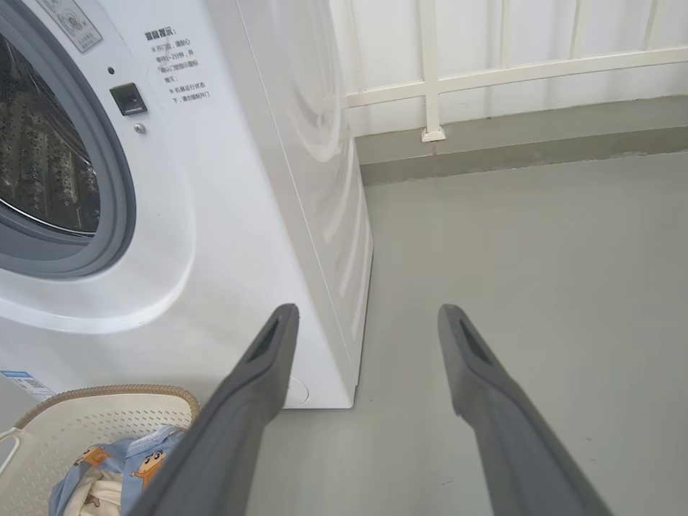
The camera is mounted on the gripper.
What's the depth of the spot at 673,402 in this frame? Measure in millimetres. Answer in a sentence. The depth at the spot at 673,402 is 429 millimetres.
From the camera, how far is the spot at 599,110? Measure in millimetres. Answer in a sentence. The estimated depth of the spot at 599,110 from the camera is 999 millimetres.
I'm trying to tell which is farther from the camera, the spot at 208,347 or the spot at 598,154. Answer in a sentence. Out of the spot at 208,347 and the spot at 598,154, the one further from the camera is the spot at 598,154.
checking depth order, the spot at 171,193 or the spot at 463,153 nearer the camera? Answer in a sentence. Weighing the spot at 171,193 against the spot at 463,153 for camera distance, the nearer is the spot at 171,193.
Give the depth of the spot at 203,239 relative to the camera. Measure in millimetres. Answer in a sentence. The picture puts the spot at 203,239 at a depth of 328 millimetres.
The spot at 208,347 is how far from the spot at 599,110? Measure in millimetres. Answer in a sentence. The Euclidean distance from the spot at 599,110 to the spot at 208,347 measures 1203 millimetres.
